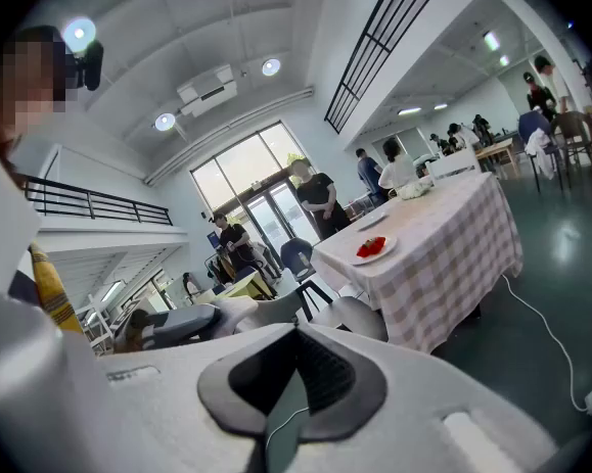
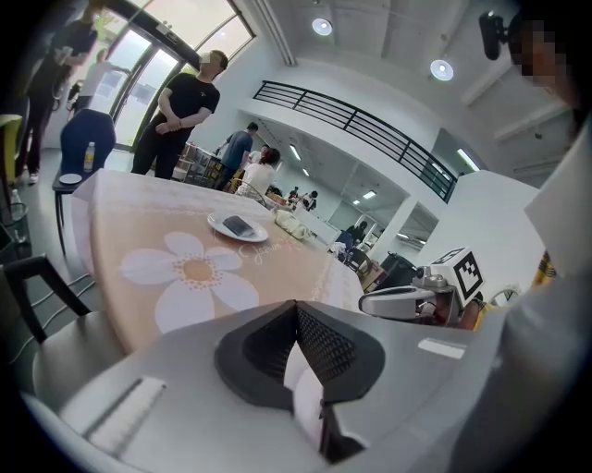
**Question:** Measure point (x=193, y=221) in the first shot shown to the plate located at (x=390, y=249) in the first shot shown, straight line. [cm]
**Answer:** about 510 centimeters

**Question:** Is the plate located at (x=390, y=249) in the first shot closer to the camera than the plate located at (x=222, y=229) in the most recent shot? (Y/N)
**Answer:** N

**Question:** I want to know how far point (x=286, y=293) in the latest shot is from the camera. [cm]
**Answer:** about 24 centimeters

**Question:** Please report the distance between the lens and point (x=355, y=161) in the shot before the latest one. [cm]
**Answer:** about 460 centimeters

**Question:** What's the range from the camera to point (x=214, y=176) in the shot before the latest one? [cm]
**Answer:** about 448 centimeters

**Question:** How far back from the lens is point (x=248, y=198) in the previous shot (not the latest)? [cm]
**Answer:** about 455 centimeters

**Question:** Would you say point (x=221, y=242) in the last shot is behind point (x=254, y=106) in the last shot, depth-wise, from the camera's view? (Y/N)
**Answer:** N

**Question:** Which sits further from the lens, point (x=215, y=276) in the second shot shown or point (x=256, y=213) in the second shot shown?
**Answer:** point (x=256, y=213) in the second shot shown

